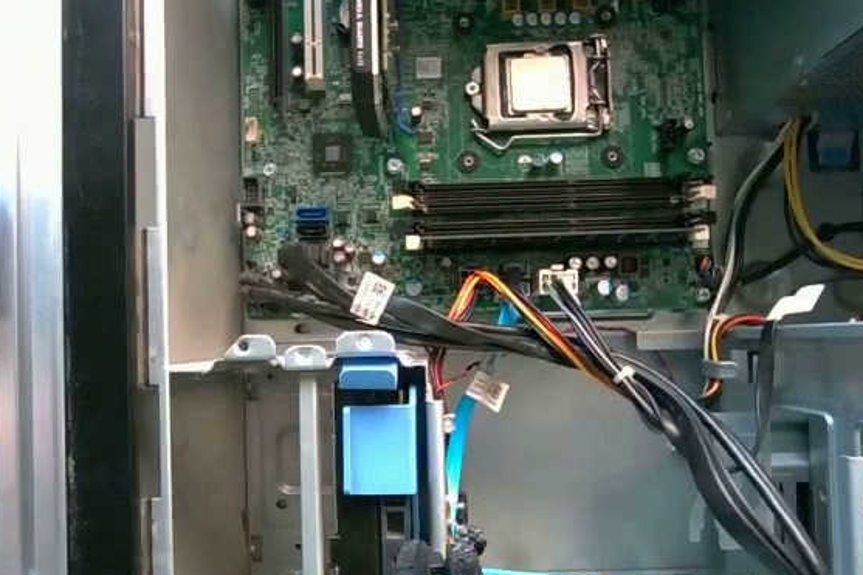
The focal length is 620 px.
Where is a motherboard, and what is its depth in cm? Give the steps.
Position in the image: (459, 110)
Edge pixels: (244, 132), (707, 132)
Apparent span = 707 - 244 = 463 px
Real span ≈ 24.2 cm
Depth = focal length · real span / apparent span = 620 · 24.2 / 463 = 32.4 cm
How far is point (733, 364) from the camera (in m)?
0.281
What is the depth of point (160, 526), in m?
0.171
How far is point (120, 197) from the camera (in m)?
0.166
